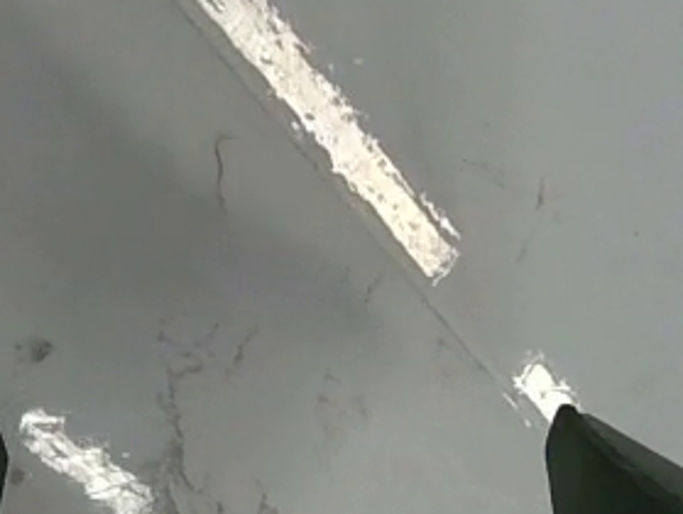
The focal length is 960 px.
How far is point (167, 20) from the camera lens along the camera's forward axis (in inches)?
5.62

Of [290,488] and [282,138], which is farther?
[290,488]

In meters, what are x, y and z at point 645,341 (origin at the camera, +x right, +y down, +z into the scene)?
(0.063, 0.018, 0.203)

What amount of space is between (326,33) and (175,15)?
0.081 feet

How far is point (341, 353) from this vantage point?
0.173m

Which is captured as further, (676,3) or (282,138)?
(676,3)

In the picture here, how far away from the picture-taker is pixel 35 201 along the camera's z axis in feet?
0.468

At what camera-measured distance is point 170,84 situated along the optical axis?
14.6cm

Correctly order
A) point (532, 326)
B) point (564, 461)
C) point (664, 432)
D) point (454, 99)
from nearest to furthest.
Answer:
1. point (564, 461)
2. point (454, 99)
3. point (532, 326)
4. point (664, 432)

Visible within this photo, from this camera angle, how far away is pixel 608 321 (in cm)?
19.7

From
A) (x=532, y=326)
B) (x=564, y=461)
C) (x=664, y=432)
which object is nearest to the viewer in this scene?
(x=564, y=461)

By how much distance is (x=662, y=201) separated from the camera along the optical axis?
0.633 feet

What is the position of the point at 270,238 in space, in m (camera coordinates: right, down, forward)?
(-0.012, -0.003, 0.160)

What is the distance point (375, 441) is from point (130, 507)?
4.8cm

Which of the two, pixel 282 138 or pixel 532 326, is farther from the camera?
pixel 532 326

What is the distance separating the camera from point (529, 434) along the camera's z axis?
0.198 metres

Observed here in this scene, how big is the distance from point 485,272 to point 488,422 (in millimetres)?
32

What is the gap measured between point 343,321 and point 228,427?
2.8 cm

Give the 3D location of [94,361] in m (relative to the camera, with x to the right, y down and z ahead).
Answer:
(-0.040, 0.017, 0.154)

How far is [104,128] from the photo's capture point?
14.4 centimetres

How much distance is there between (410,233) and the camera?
0.172 meters

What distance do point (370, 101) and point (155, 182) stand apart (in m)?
0.038

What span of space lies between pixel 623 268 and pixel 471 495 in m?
0.055
